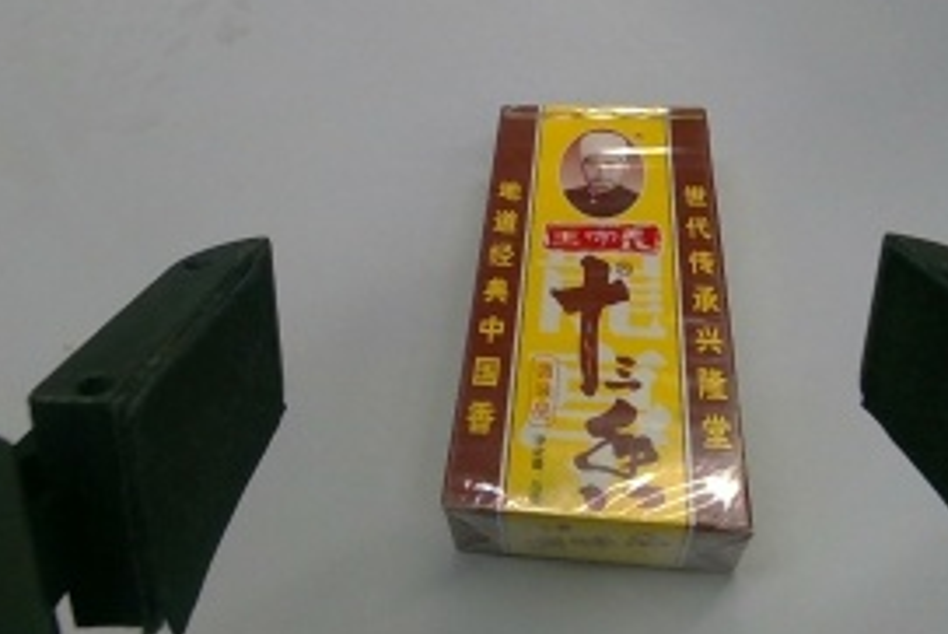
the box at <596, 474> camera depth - 15 cm
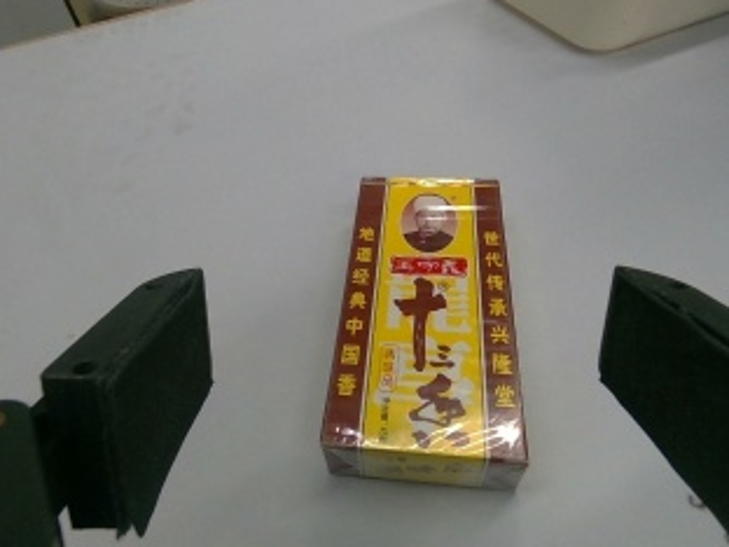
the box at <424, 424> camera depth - 15 cm
